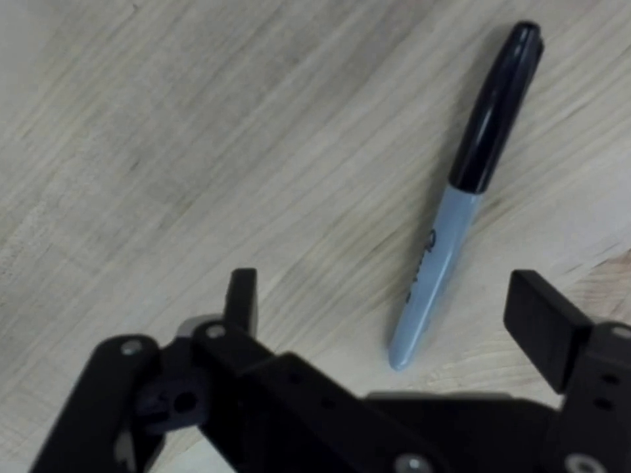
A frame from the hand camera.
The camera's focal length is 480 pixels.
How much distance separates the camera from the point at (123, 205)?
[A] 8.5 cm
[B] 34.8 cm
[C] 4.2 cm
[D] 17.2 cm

D

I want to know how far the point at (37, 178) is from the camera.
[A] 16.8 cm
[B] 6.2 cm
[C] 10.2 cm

A

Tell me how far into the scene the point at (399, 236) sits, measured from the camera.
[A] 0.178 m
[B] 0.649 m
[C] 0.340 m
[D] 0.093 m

A

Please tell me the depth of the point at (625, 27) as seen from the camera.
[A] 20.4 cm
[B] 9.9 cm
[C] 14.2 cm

C

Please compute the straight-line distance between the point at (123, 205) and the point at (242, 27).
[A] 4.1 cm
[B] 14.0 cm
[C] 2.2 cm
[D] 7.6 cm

D

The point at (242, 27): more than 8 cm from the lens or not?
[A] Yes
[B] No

A

